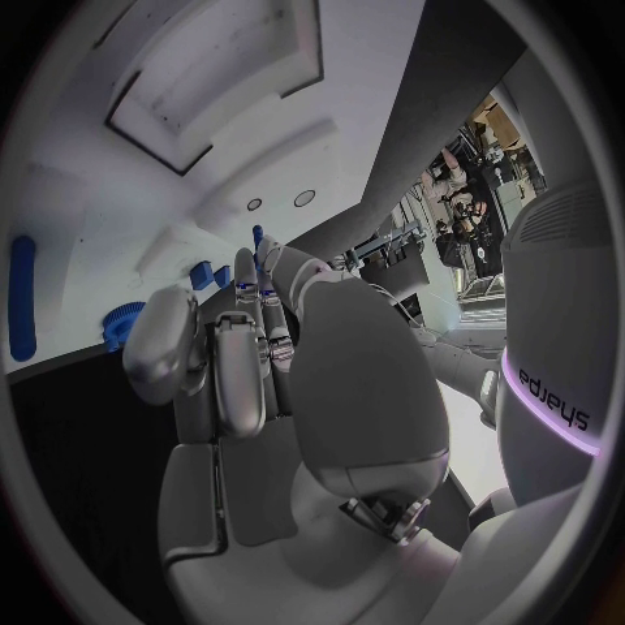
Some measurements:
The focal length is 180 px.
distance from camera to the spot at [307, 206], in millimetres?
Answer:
Close to 179 millimetres.
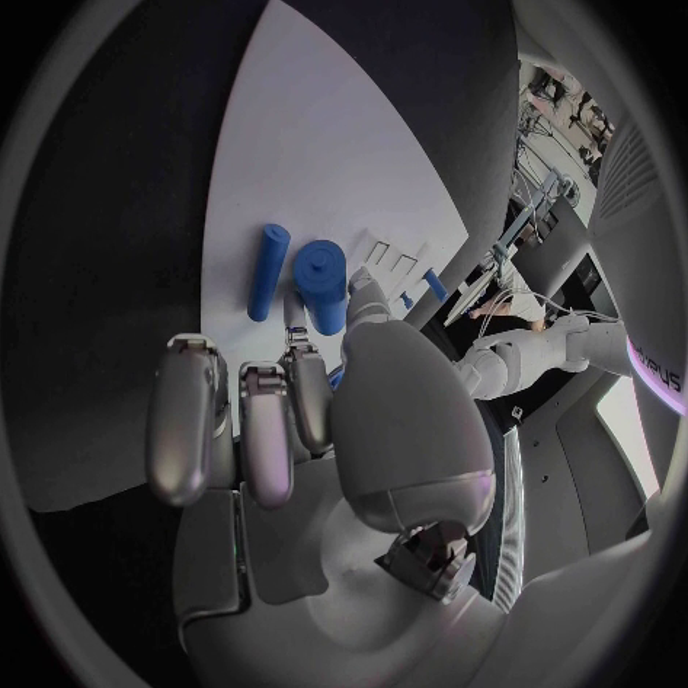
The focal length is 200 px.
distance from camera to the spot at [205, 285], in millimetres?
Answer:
Close to 88 millimetres.
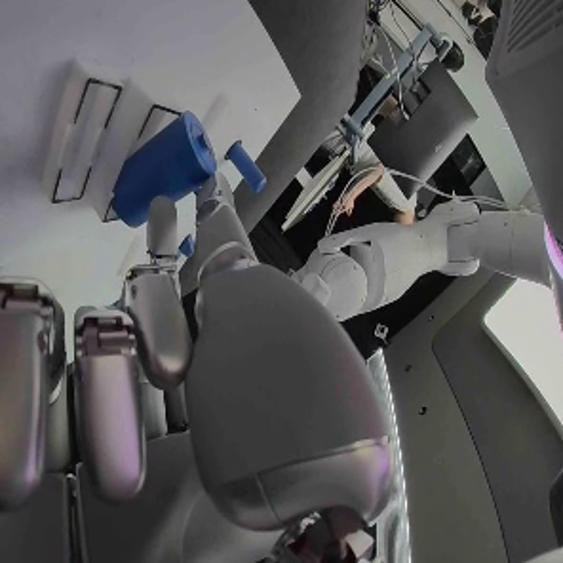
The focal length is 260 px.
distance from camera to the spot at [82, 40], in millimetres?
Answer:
Close to 62 millimetres.
